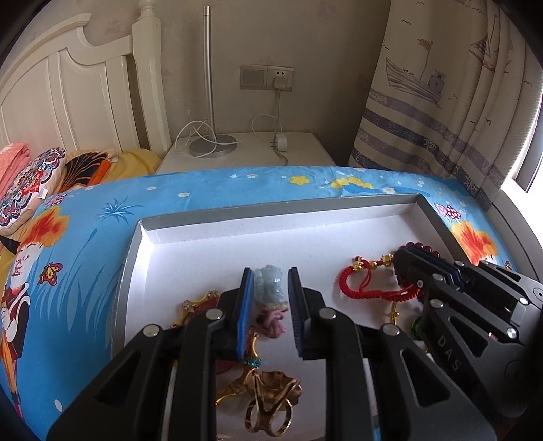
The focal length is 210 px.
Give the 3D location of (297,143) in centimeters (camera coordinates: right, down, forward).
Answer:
(8.8, -25.9, 63.9)

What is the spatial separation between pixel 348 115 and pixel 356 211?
668 millimetres

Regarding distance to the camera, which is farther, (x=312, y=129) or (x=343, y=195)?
(x=312, y=129)

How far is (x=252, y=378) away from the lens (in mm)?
95

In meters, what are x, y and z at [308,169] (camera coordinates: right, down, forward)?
(0.047, -0.067, 0.253)

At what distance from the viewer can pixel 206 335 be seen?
6.4cm

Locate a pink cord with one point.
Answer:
(273,324)

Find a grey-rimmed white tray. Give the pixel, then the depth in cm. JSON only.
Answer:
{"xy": [149, 234], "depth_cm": 15.4}

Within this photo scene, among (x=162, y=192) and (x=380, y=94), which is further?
(x=380, y=94)

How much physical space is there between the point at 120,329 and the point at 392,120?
59.0 cm

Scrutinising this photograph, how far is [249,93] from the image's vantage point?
1.957 ft

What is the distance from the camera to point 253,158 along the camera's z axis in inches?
21.97

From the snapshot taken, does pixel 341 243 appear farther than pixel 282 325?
Yes

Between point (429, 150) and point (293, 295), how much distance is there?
1.810ft

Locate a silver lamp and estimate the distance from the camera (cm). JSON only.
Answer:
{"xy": [212, 146], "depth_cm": 57.2}

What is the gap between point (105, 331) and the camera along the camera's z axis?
0.106m

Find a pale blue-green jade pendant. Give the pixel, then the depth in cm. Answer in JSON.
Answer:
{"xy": [270, 283], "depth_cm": 13.6}

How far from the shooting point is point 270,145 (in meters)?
0.618

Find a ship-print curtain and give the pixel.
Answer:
(441, 102)

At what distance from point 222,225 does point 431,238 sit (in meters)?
0.217

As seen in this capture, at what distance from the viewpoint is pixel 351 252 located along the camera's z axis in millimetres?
171

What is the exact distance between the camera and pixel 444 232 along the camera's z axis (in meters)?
0.163

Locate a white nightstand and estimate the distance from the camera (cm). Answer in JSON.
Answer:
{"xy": [305, 149], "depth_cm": 61.1}
